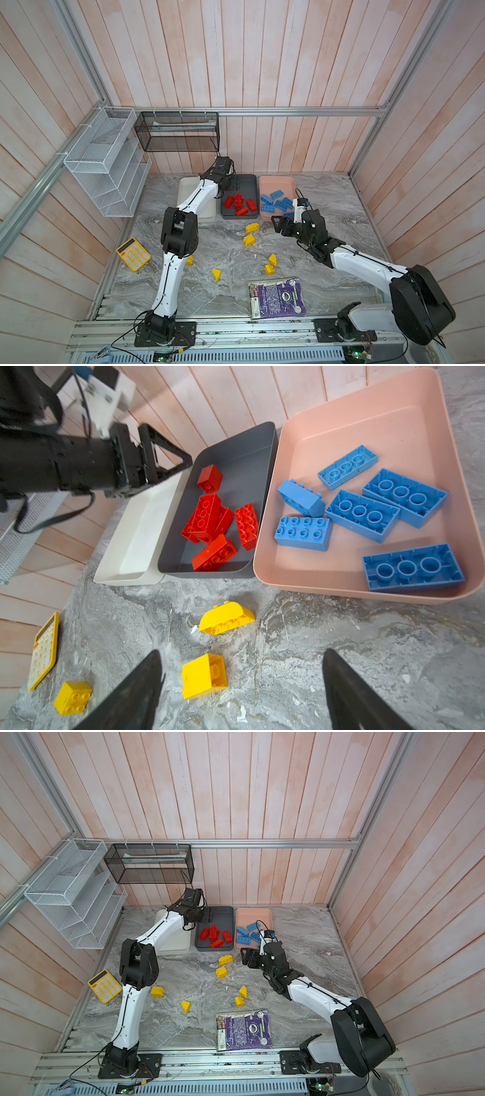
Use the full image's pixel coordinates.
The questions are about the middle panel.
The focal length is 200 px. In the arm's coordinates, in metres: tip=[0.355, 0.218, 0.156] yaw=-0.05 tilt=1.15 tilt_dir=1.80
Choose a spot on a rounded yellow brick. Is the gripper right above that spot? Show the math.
Rounded yellow brick: at (227, 618)
Spot straight below the gripper: (314, 677)
Gap right in the picture ≈ -0.081 m
Gap up in the picture ≈ 0.055 m
Picture right, in the arm's axes = (cos(yaw), sin(yaw)) = (cos(-0.05), sin(-0.05)) = (0.999, -0.050)
Picture up, in the arm's axes = (-sin(yaw), cos(yaw)) = (0.050, 0.999)
Move = gap right × picture right + gap up × picture up = -0.081 × (0.999, -0.050) + 0.055 × (0.050, 0.999) = (-0.078, 0.059) m
Goal = tip + move = (0.355, 0.218) + (-0.078, 0.059) = (0.277, 0.277) m
Length of the move = √((-0.078)² + 0.059²) = 0.098 m
Lined up (within 0.02 m)? 0.098 ≥ 0.02, so no
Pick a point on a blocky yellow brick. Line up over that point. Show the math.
Blocky yellow brick: at (204, 676)
Spot straight below the gripper: (314, 677)
Gap right in the picture ≈ -0.108 m
Gap up in the picture ≈ 0.003 m
Picture right, in the arm's axes = (cos(yaw), sin(yaw)) = (cos(-0.05), sin(-0.05)) = (0.999, -0.050)
Picture up, in the arm's axes = (-sin(yaw), cos(yaw)) = (0.050, 0.999)
Move = gap right × picture right + gap up × picture up = -0.108 × (0.999, -0.050) + 0.003 × (0.050, 0.999) = (-0.108, 0.008) m
Goal = tip + move = (0.355, 0.218) + (-0.108, 0.008) = (0.247, 0.226) m
Length of the move = √((-0.108)² + 0.008²) = 0.108 m
Lined up already (within 0.02 m)? 0.108 ≥ 0.02, so no
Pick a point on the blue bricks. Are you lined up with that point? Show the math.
Blue bricks: at (358, 513)
Spot straight below the gripper: (314, 677)
Gap right in the picture ≈ 0.083 m
Gap up in the picture ≈ 0.142 m
Picture right, in the arm's axes = (cos(yaw), sin(yaw)) = (cos(-0.05), sin(-0.05)) = (0.999, -0.050)
Picture up, in the arm's axes = (-sin(yaw), cos(yaw)) = (0.050, 0.999)
Move = gap right × picture right + gap up × picture up = 0.083 × (0.999, -0.050) + 0.142 × (0.050, 0.999) = (0.090, 0.138) m
Goal = tip + move = (0.355, 0.218) + (0.090, 0.138) = (0.445, 0.356) m
Length of the move = √(0.090² + 0.138²) = 0.165 m
Lined up (within 0.02 m)? 0.165 ≥ 0.02, so no
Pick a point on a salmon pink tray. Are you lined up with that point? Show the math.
Salmon pink tray: at (436, 428)
Spot straight below the gripper: (314, 677)
Gap right in the picture ≈ 0.181 m
Gap up in the picture ≈ 0.207 m
Picture right, in the arm's axes = (cos(yaw), sin(yaw)) = (cos(-0.05), sin(-0.05)) = (0.999, -0.050)
Picture up, in the arm's axes = (-sin(yaw), cos(yaw)) = (0.050, 0.999)
Move = gap right × picture right + gap up × picture up = 0.181 × (0.999, -0.050) + 0.207 × (0.050, 0.999) = (0.191, 0.198) m
Goal = tip + move = (0.355, 0.218) + (0.191, 0.198) = (0.546, 0.416) m
Length of the move = √(0.191² + 0.198²) = 0.275 m
Lined up (within 0.02 m)? 0.275 ≥ 0.02, so no
